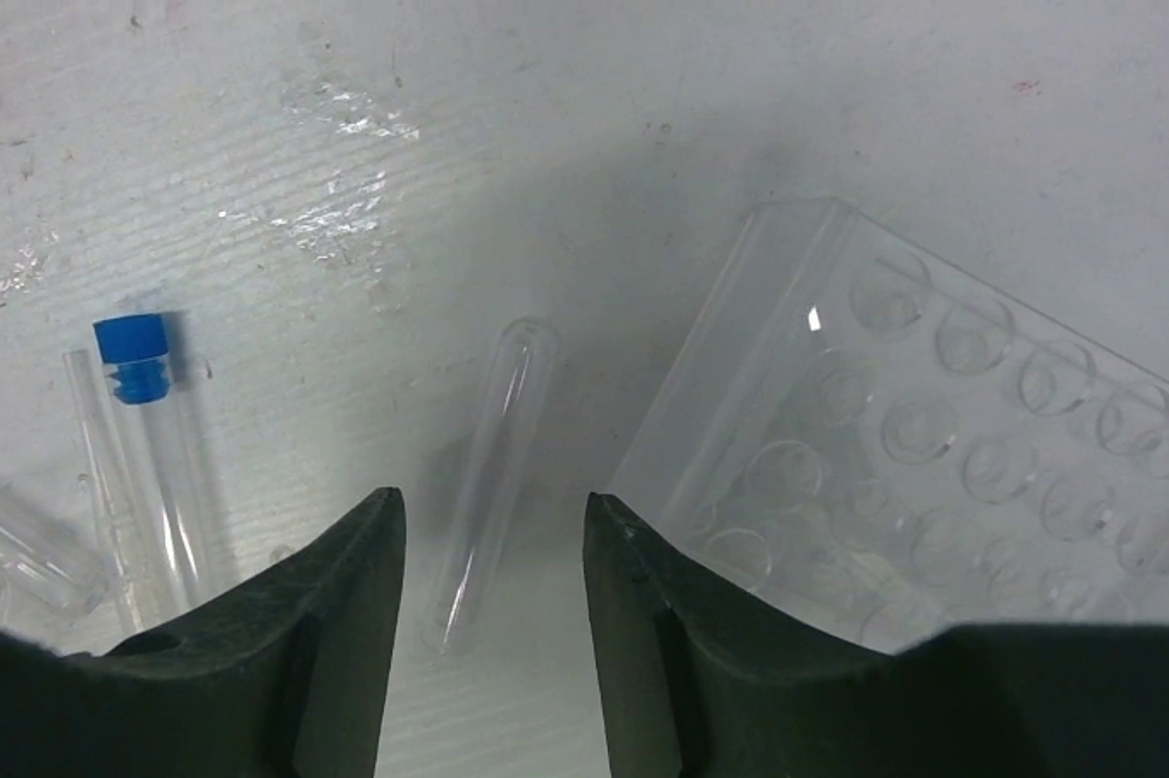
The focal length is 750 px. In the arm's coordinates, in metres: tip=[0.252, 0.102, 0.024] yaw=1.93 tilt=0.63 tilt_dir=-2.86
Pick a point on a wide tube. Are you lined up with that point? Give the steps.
Wide tube: at (525, 357)
Where the gripper would land, going straight down: (488, 471)
Offset right in the picture ≈ 0.008 m
Offset up in the picture ≈ 0.026 m
Picture right, in the arm's axes = (cos(yaw), sin(yaw)) = (cos(1.93), sin(1.93)) = (-0.352, 0.936)
Picture up, in the arm's axes = (-sin(yaw), cos(yaw)) = (-0.936, -0.352)
Move = offset right × picture right + offset up × picture up = 0.008 × (-0.352, 0.936) + 0.026 × (-0.936, -0.352) = (-0.027, -0.002) m
New position = tip + move = (0.252, 0.102) + (-0.027, -0.002) = (0.225, 0.100) m
Distance to move = √((-0.027)² + (-0.002)²) = 0.027 m
Lined up (within 0.02 m)? 0.027 ≥ 0.02, so no
